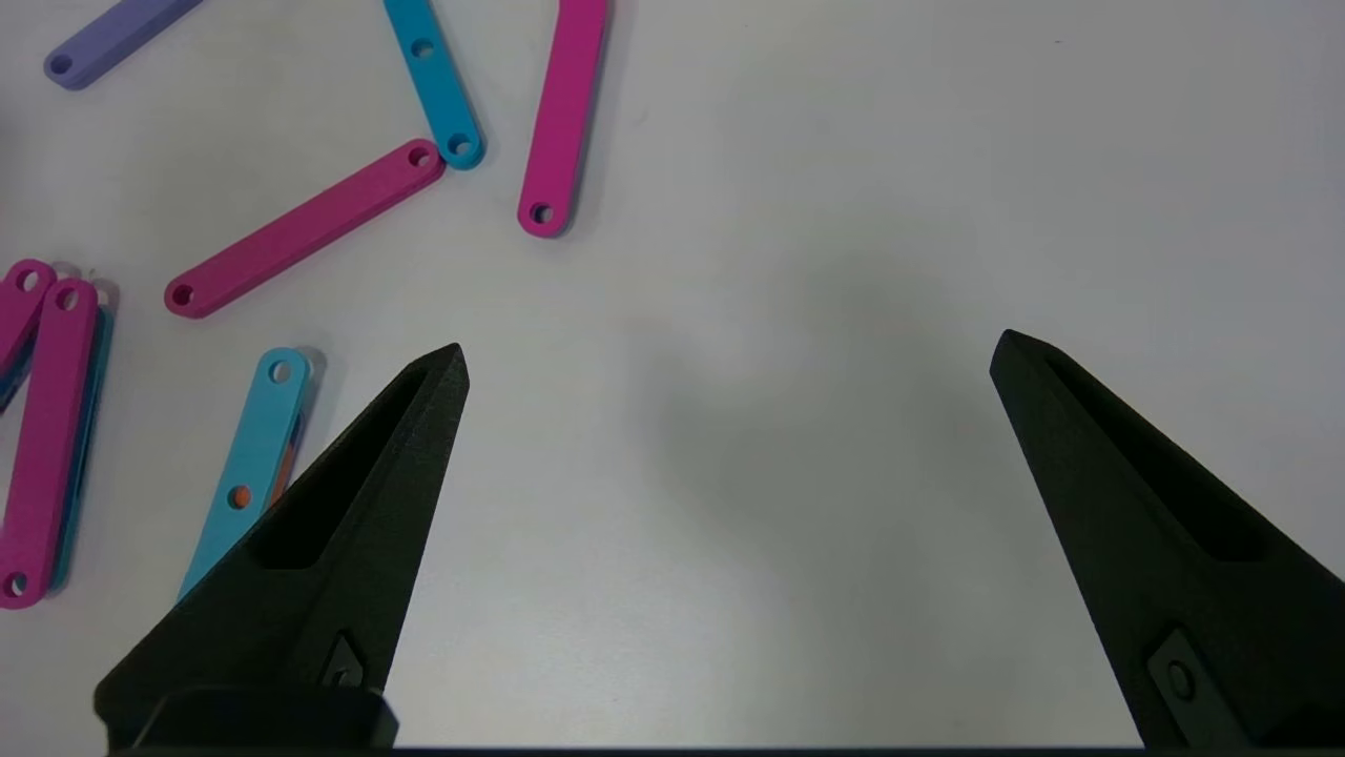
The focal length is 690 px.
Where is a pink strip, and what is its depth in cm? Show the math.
Pixel: (404, 171)
Opposite edges: (169, 309), (437, 153)
Span in the image = sqrt((437 - 169)**2 + (309 - 153)**2) = 310 px
True span ~ 12.6 cm
Depth = focal length * true span / span in the image = 690 * 12.6 / 310 = 28.0 cm
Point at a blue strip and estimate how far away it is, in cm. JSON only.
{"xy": [422, 43], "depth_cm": 29.9}
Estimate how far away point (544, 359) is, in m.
0.275
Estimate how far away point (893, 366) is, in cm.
26.8
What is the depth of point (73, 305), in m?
0.283
